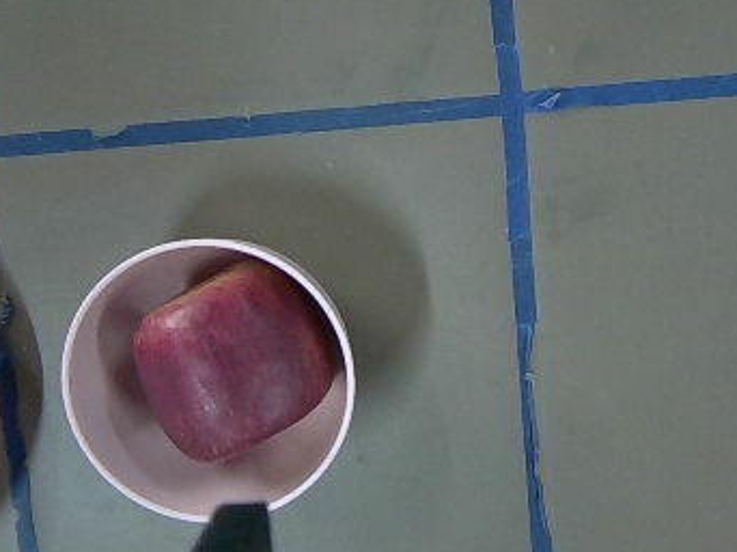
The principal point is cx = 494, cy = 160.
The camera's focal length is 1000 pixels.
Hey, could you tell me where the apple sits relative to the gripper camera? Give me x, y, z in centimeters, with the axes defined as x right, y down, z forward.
(-10.1, 7.9, 39.3)
